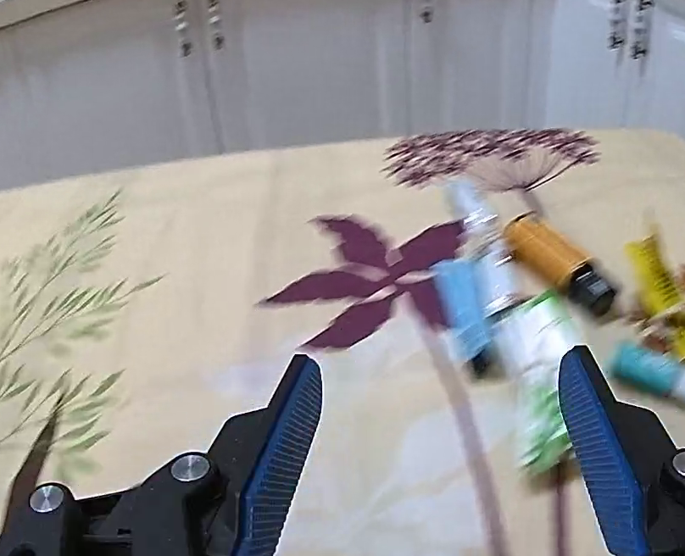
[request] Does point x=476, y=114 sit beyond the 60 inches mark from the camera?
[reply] no
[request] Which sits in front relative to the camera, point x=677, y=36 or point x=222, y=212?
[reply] point x=222, y=212
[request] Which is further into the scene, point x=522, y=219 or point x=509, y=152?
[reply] point x=509, y=152
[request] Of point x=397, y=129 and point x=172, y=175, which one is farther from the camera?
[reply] point x=397, y=129
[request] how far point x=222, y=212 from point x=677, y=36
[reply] 30 inches
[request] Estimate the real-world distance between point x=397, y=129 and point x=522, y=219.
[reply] 37 inches
